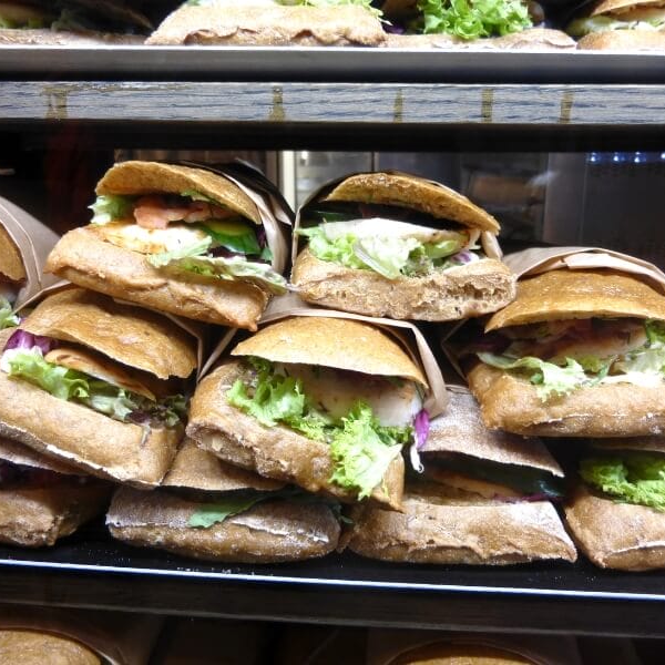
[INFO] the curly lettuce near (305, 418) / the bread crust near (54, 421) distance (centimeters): 12.0
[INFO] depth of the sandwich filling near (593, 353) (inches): 16.6
